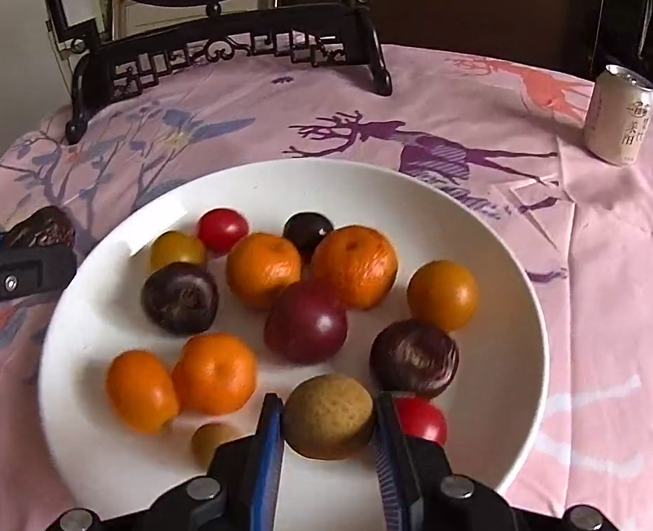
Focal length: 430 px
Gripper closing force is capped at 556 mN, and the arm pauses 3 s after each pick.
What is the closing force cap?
556 mN
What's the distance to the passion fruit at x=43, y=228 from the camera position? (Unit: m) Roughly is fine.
0.15 m
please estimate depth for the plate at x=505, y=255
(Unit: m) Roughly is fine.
0.22 m
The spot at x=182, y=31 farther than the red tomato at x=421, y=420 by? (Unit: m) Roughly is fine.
0.29 m
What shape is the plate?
The plate is round.
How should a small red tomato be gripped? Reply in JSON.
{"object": "small red tomato", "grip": "gentle, around the sides", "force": "low", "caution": "squeezing hard may split the skin"}
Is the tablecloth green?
No, it's pink.
